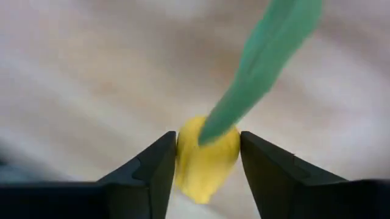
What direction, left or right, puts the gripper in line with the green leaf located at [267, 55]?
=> right
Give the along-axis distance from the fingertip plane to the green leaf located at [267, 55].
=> 5.2 cm
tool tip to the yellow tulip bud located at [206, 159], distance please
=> 1.3 cm
